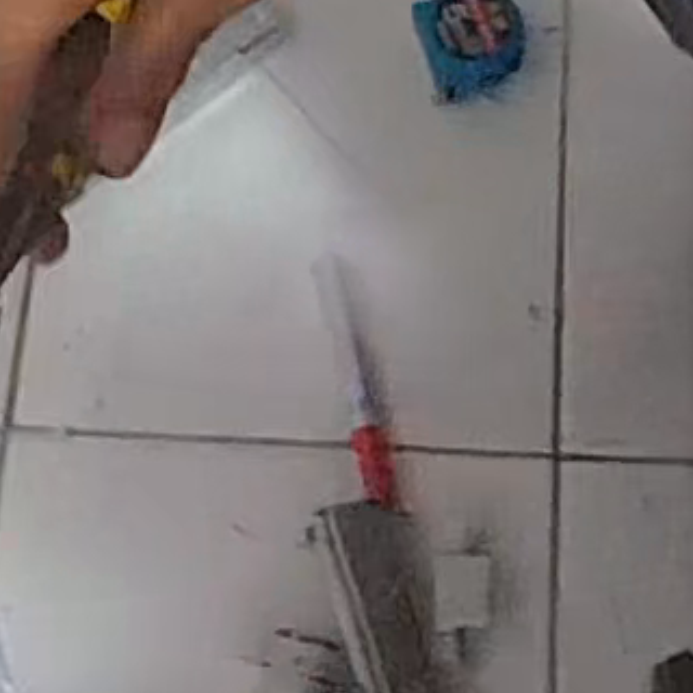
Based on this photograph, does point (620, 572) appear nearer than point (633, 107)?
Yes

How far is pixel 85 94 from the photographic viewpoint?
0.283 metres

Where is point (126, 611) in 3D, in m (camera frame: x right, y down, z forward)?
(-0.111, 0.134, 0.652)

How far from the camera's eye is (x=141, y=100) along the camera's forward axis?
293 mm

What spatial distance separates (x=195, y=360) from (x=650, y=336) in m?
0.254

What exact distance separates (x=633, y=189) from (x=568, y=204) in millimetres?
40

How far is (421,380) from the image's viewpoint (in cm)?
68.4

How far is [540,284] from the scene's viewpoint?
698 mm

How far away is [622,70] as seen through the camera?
0.721 metres

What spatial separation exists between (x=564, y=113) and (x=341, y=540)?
27.9 cm

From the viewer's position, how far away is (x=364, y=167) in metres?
0.709

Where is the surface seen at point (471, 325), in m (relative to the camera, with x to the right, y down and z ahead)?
(0.070, -0.011, 0.693)

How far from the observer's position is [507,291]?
69.7 centimetres

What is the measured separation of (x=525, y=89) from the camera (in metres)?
0.706

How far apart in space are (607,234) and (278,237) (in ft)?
0.616

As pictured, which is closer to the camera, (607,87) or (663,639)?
(663,639)

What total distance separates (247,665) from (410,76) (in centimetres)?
33.9

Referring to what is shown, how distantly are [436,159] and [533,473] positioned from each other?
0.188 metres

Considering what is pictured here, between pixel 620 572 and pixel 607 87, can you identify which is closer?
pixel 620 572

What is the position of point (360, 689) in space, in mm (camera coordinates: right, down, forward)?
(7, 165, 610)

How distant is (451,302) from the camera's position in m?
0.696
